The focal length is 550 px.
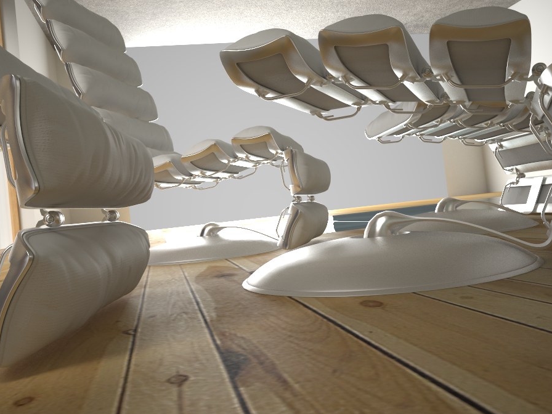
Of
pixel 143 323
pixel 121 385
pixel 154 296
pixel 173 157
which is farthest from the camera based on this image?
pixel 173 157

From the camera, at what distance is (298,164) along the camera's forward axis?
1562 millimetres

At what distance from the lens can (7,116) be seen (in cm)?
53

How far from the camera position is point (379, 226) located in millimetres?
1024

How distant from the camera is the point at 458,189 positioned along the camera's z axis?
8.14 metres

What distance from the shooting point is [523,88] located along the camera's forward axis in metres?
0.92

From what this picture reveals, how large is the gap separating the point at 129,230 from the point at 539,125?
51.7 inches

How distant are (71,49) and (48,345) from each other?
4.31 feet

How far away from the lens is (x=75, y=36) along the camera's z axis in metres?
1.76

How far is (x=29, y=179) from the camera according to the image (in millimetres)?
526

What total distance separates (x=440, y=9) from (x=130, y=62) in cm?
598

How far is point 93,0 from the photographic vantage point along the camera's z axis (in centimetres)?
551

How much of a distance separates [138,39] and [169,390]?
7.04 metres

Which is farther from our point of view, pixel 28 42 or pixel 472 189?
pixel 472 189

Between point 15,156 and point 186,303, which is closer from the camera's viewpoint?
point 15,156

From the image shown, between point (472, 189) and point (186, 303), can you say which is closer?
point (186, 303)

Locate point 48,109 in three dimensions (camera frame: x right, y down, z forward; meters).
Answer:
(-0.23, -0.10, 0.55)

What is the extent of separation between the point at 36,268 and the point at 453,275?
1.85 ft

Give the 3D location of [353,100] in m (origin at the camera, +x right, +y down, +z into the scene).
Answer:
(0.16, -0.23, 1.15)

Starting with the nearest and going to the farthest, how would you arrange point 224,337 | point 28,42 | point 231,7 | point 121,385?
1. point 121,385
2. point 224,337
3. point 28,42
4. point 231,7

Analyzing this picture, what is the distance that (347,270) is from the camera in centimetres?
85

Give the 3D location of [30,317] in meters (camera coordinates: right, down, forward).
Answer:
(-0.24, 0.11, 0.54)

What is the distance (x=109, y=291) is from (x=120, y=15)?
591cm
